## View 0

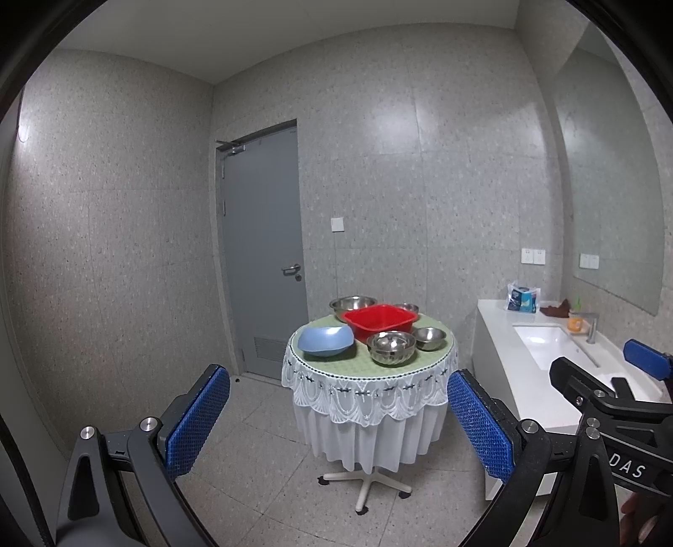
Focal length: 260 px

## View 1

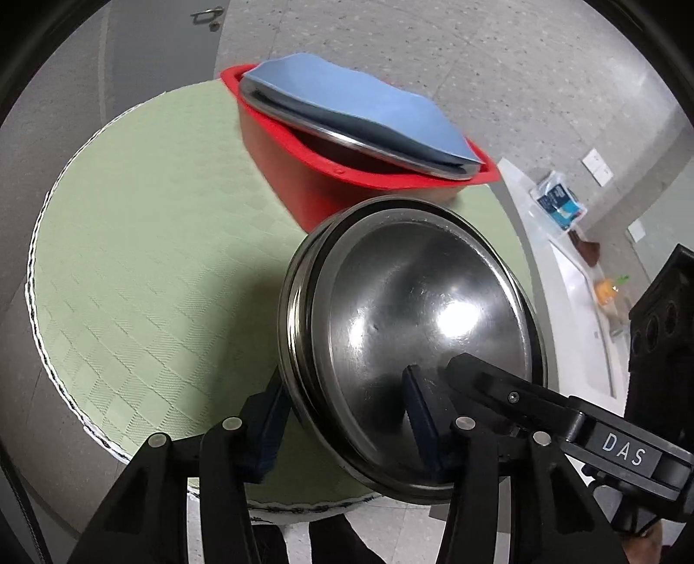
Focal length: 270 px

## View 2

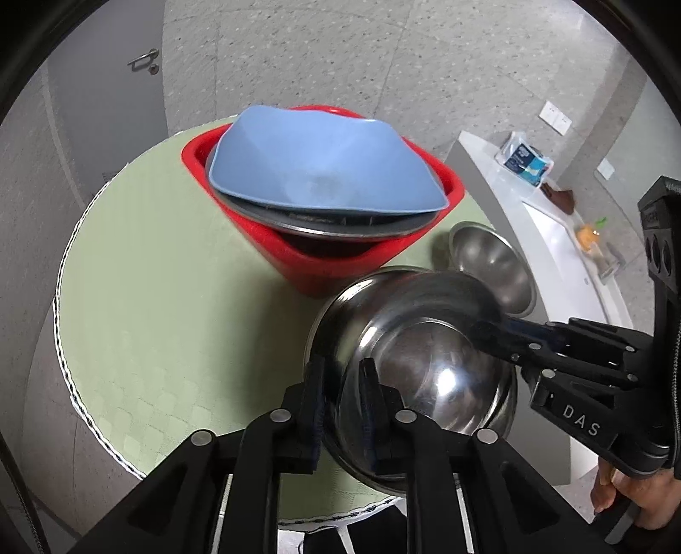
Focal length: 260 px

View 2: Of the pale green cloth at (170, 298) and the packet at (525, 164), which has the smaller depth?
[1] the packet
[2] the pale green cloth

[2] the pale green cloth

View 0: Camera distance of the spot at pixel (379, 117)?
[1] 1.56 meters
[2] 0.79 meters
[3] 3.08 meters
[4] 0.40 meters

[1] 1.56 meters

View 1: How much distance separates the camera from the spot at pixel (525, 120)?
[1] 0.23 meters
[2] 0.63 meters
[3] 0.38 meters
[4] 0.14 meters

[2] 0.63 meters

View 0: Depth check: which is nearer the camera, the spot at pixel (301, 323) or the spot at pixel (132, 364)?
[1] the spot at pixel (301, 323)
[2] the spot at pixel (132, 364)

[2] the spot at pixel (132, 364)

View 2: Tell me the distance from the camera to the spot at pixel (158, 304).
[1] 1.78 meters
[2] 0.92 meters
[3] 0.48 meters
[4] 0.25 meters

[4] 0.25 meters

